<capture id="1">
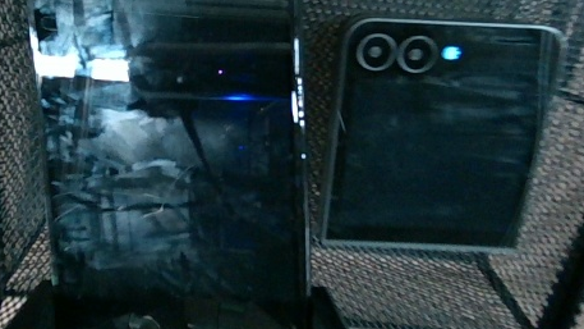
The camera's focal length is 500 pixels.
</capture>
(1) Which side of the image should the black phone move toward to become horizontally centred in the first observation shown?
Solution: left
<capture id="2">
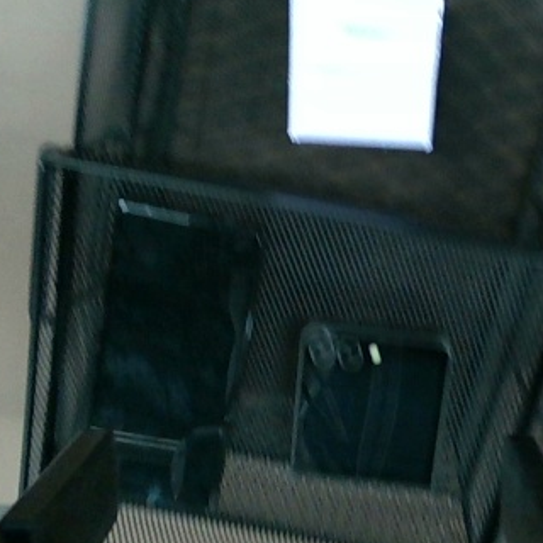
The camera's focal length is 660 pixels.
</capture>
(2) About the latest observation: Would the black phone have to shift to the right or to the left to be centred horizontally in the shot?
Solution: left
